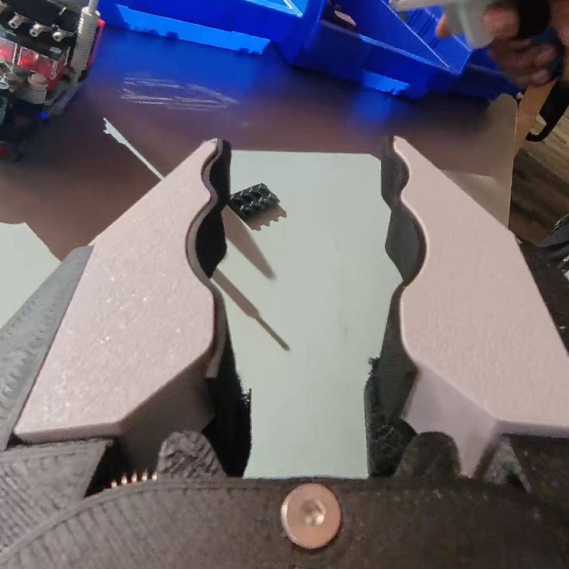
camera to the point at (136, 544) distance pls
No need to be exact. -> 6 centimetres
camera to the point at (238, 326) distance pls
No need to be exact. -> 21 centimetres
camera to the point at (333, 332) distance pls
No need to be exact. -> 24 centimetres
camera to the point at (3, 152) distance pls
No need to be exact. -> 21 centimetres
camera to the point at (134, 105) distance pls
No need to be exact. -> 27 centimetres
